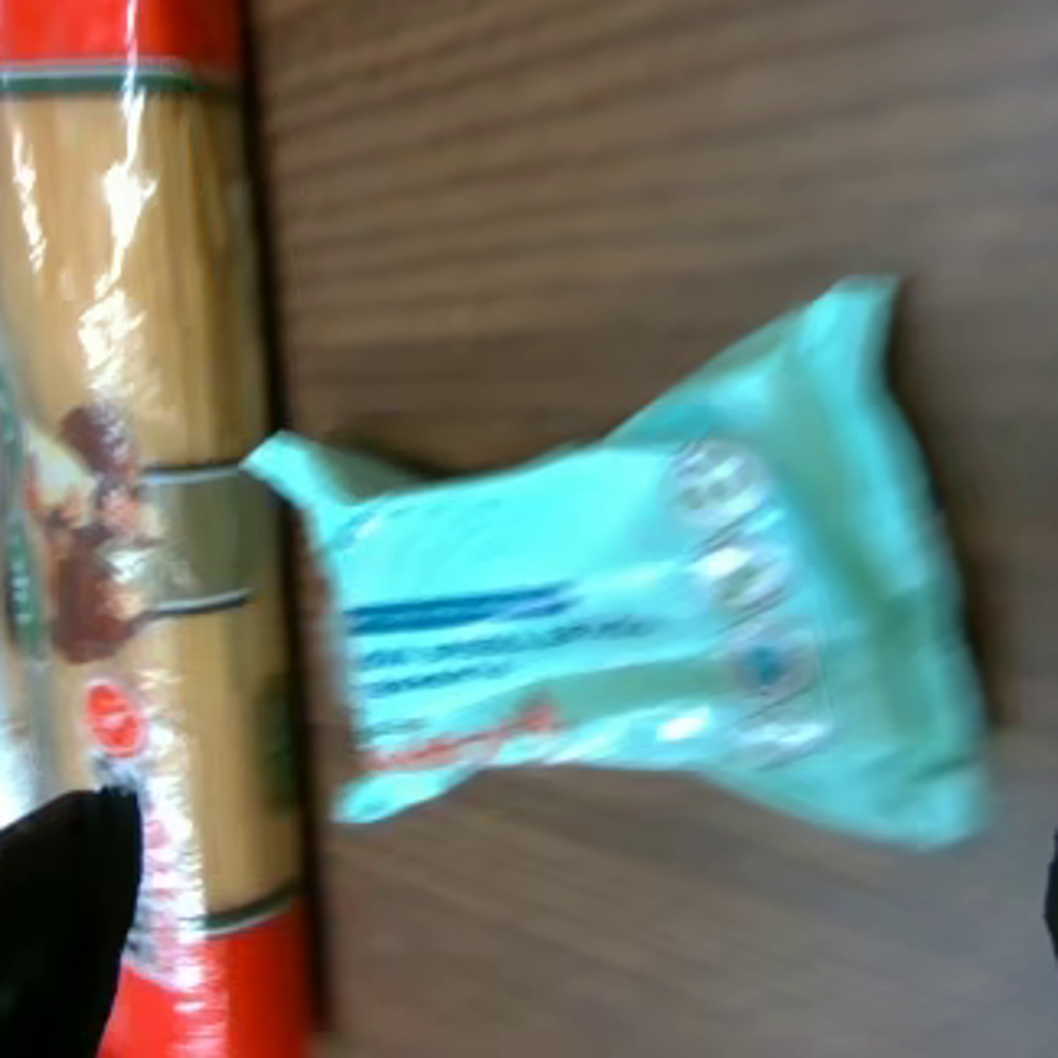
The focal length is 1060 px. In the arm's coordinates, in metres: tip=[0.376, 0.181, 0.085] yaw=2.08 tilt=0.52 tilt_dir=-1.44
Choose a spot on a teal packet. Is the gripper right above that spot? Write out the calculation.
Teal packet: pixel (651, 602)
Where the gripper would land: (824, 601)
Error right in the image ~ -0.026 m
Error up in the image ~ -0.004 m
Image right, in the arm's axes = (cos(yaw), sin(yaw)) = (cos(2.08), sin(2.08)) = (-0.487, 0.873)
Image up, in the arm's axes = (-sin(yaw), cos(yaw)) = (-0.873, -0.487)
Move = error right * image right + error up * image up = -0.026 * (-0.487, 0.873) + (-0.004) * (-0.873, -0.487) = (0.016, -0.021) m
New position = tip + move = (0.376, 0.181) + (0.016, -0.021) = (0.392, 0.160) m
Distance to move = sqrt(0.016**2 + (-0.021)**2) = 0.026 m
Lined up (within 0.02 m)? 0.026 >= 0.02, so no
